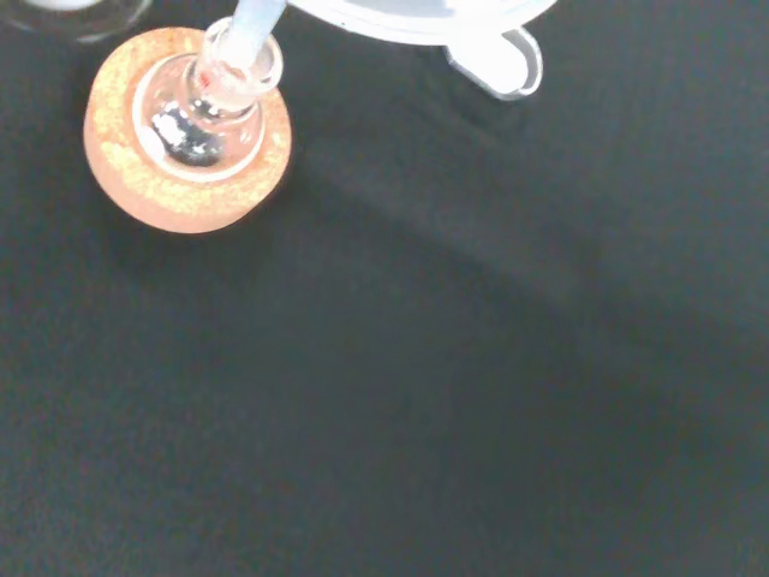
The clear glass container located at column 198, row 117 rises 9.0 centimetres from the tabletop.
